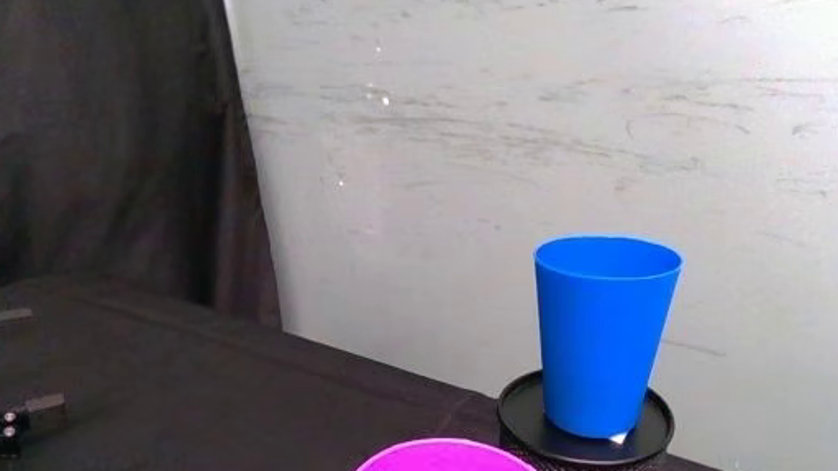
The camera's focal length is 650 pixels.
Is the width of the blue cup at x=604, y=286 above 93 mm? no
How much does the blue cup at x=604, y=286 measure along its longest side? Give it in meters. Probably 0.096 m.
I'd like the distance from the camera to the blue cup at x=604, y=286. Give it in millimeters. Around 260 mm.
